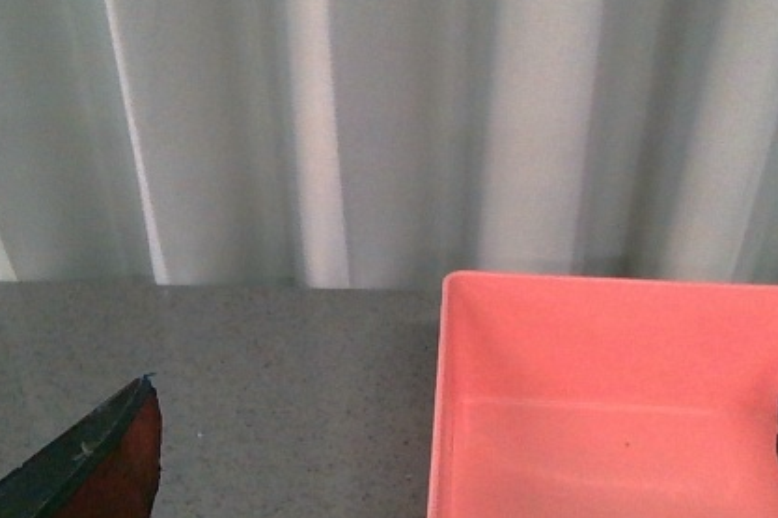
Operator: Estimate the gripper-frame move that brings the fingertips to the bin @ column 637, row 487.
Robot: The bin @ column 637, row 487 is 143 mm to the right, 302 mm down and 248 mm forward.
